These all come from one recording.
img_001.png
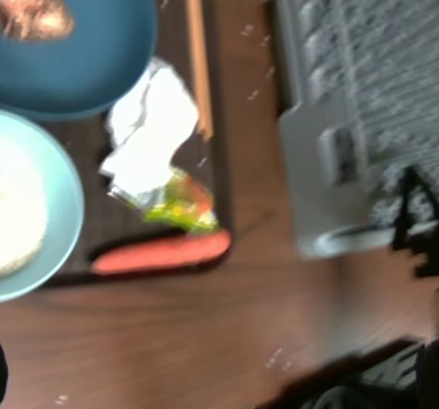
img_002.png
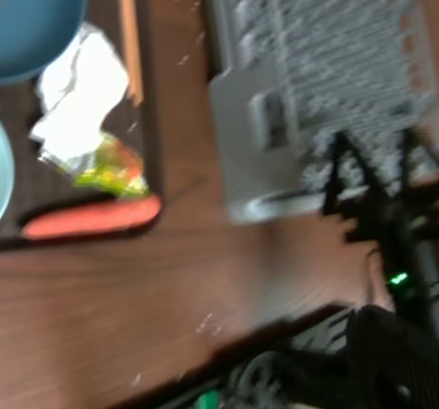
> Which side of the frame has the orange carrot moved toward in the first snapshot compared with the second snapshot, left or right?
right
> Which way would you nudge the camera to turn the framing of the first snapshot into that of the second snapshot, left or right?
right
